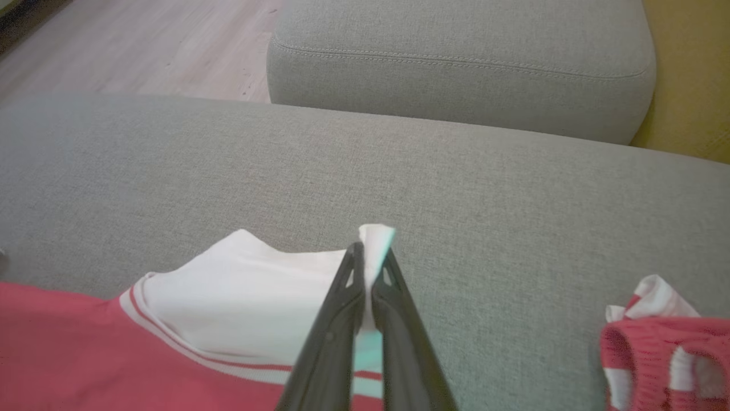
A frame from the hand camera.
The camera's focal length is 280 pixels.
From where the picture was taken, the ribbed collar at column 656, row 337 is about 5 inches away.
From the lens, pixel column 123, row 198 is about 10 inches away.
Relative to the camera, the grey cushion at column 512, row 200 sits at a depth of 8 inches.
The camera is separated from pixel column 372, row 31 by 15 inches.
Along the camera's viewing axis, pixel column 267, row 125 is 11 inches out.
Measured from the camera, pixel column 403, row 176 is 9 inches away.
